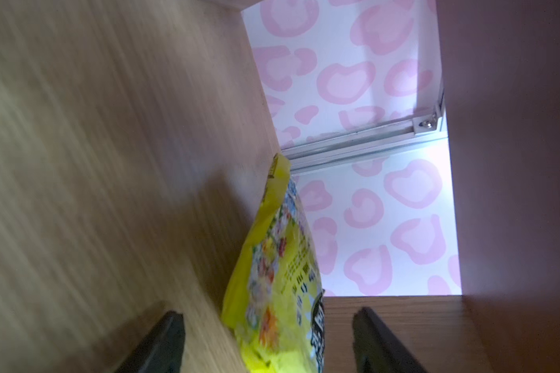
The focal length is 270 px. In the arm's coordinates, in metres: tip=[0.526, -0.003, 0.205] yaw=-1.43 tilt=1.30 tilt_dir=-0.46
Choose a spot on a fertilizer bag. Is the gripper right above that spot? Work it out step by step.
Fertilizer bag: pixel (278, 296)
Spot straight below the gripper: (219, 323)
Gap right in the image ≈ 0.034 m
Gap up in the image ≈ 0.010 m
Image right, in the arm's axes = (cos(yaw), sin(yaw)) = (cos(-1.43), sin(-1.43)) = (0.140, -0.990)
Image up, in the arm's axes = (-sin(yaw), cos(yaw)) = (0.990, 0.140)
Move = gap right × image right + gap up × image up = 0.034 × (0.140, -0.990) + 0.010 × (0.990, 0.140) = (0.015, -0.032) m
Target = tip + move = (0.526, -0.003) + (0.015, -0.032) = (0.541, -0.035) m
Length of the move = √(0.015² + (-0.032)²) = 0.035 m
Lined up (within 0.02 m)? 0.035 ≥ 0.02, so no
